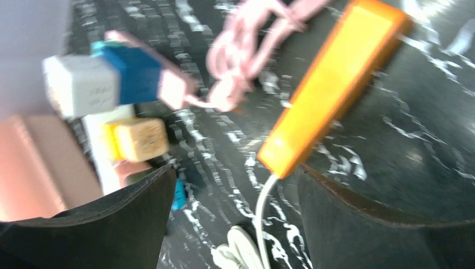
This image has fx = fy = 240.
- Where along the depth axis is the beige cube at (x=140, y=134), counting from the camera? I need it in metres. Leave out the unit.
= 0.353
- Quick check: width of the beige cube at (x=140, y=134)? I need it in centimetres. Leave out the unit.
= 7.7
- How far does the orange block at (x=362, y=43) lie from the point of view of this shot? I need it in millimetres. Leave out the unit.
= 160
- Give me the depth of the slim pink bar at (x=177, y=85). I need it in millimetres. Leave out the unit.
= 325
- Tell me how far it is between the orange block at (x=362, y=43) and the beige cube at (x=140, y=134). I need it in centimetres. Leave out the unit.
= 30.1
